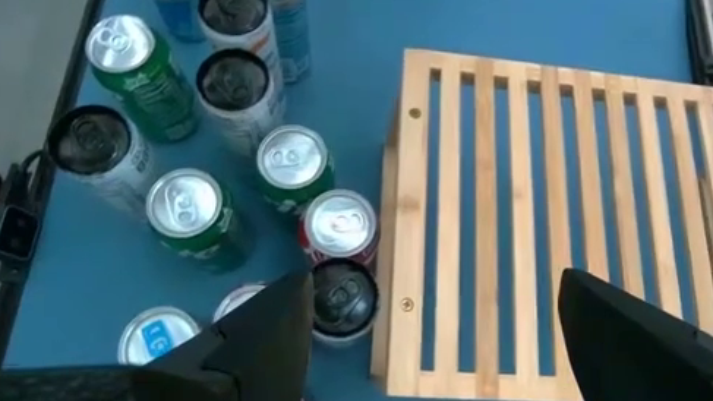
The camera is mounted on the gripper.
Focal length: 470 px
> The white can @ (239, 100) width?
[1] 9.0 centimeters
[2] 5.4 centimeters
2
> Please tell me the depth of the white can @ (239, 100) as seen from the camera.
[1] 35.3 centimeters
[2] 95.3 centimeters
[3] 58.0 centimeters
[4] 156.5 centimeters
1
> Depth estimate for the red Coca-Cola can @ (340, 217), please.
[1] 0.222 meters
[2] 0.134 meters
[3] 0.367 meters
3
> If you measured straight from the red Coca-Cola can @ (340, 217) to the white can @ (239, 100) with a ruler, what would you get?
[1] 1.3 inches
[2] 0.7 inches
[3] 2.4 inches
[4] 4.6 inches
4
